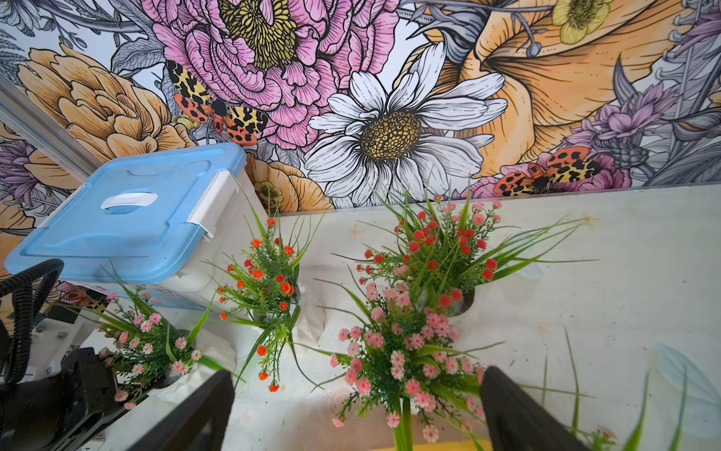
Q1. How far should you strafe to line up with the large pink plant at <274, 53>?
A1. Left by 4.4 inches.

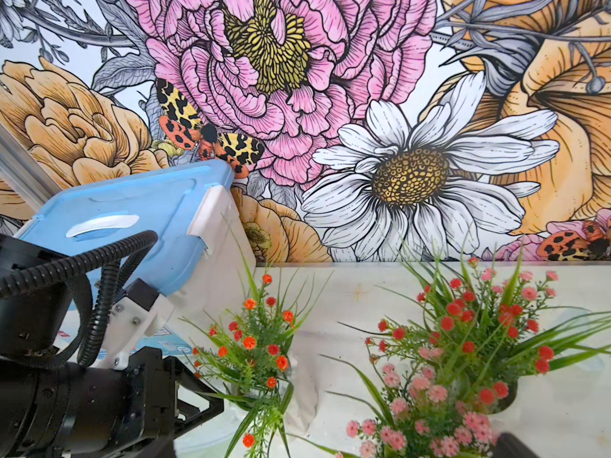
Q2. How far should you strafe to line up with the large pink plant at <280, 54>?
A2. Left by 2.3 inches.

